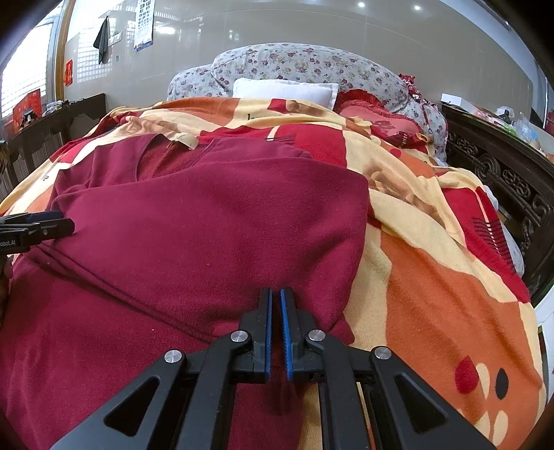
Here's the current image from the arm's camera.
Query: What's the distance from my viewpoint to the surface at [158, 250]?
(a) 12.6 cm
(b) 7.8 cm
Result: a
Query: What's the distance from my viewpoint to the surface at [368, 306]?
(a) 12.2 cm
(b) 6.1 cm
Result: a
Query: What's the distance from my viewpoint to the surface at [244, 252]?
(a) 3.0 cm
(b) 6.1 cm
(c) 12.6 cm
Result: c
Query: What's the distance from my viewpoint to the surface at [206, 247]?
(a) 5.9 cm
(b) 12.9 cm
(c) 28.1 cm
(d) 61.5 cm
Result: b
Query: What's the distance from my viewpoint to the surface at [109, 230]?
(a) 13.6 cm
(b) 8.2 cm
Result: a
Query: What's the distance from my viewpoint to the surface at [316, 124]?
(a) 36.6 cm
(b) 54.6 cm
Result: a
